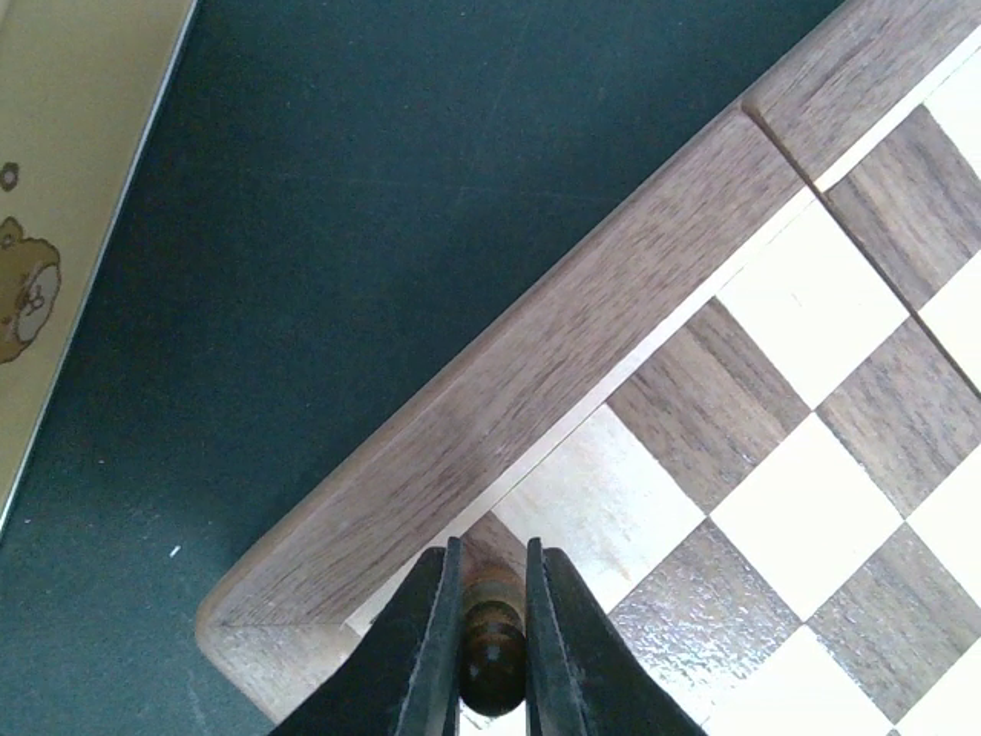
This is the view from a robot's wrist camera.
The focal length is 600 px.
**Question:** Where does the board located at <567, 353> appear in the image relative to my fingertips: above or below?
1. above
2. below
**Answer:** 1

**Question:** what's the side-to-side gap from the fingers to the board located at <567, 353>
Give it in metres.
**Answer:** right: 0.013 metres

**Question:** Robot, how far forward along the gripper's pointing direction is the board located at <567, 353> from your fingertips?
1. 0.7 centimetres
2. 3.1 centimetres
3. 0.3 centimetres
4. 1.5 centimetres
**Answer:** 2

